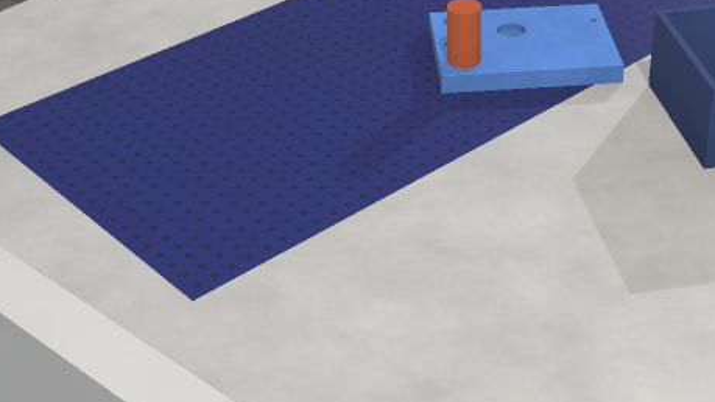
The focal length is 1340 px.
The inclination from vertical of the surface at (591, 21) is 90°.
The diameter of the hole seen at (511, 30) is 21mm.
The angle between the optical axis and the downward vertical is 54°.
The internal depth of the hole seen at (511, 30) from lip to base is 5mm.
